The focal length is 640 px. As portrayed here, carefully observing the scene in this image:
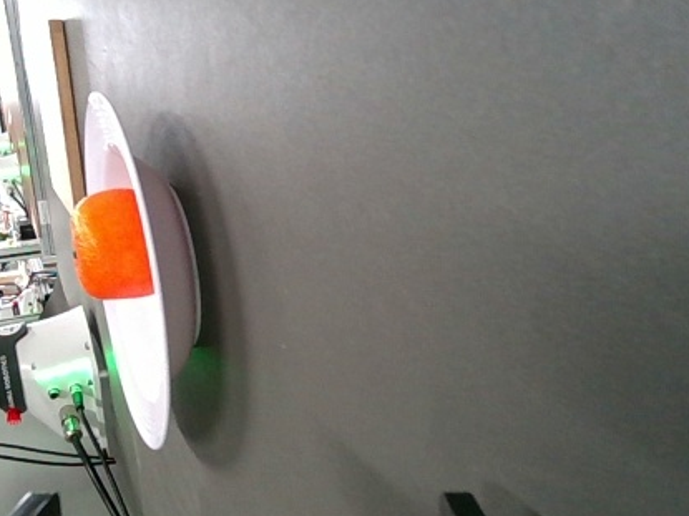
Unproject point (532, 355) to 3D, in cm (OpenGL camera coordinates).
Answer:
(3.9, -2.0, -13.7)

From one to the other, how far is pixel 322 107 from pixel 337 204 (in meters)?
0.031

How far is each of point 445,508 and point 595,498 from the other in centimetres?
3.1

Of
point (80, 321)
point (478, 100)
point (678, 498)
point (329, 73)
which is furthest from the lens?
point (80, 321)

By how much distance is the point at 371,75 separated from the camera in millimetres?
175

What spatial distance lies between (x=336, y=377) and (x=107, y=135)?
249 mm

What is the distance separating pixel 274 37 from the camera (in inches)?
8.83

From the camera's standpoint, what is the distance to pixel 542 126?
126 millimetres

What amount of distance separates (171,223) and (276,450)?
5.08 inches

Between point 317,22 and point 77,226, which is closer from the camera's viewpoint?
point 317,22

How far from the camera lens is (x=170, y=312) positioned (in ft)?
1.044

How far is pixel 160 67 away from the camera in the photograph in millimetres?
365

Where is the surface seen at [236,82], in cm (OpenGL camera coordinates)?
(-4.4, 7.1, -26.0)

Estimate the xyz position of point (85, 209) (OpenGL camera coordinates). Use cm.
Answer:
(-15.0, 2.8, -36.0)

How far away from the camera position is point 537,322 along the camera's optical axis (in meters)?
0.134

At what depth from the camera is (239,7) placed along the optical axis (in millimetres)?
248

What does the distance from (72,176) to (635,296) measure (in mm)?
758

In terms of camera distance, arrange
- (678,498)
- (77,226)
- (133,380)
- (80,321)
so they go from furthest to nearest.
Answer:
1. (80,321)
2. (133,380)
3. (77,226)
4. (678,498)

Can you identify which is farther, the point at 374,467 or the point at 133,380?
the point at 133,380

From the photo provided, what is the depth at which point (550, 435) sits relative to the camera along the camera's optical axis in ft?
0.442

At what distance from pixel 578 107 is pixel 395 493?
0.126m

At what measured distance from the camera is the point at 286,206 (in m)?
0.235
